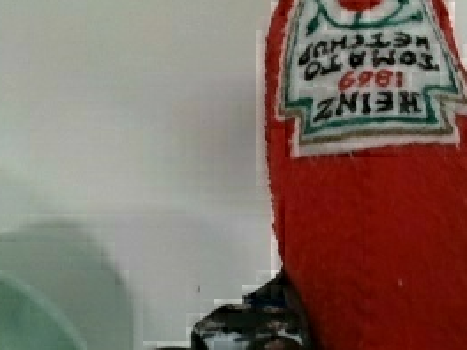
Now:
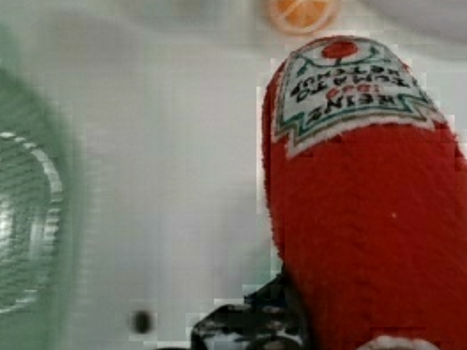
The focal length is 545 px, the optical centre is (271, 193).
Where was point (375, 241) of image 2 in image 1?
moved
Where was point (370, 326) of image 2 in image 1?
moved
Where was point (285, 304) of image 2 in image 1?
on the gripper
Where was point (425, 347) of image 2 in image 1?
moved
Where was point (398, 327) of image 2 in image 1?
moved
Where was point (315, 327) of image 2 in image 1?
on the gripper
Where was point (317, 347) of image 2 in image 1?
on the gripper
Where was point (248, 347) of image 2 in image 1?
on the gripper
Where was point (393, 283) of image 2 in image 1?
moved
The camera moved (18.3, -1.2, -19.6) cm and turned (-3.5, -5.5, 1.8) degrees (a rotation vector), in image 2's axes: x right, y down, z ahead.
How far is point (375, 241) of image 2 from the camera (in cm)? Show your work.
Same point in image 1: it moved, so can't triangulate
Depth by eye ~ 12.8 cm
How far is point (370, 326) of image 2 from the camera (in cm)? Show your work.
Same point in image 1: it moved, so can't triangulate
Depth by eye ~ 11.7 cm
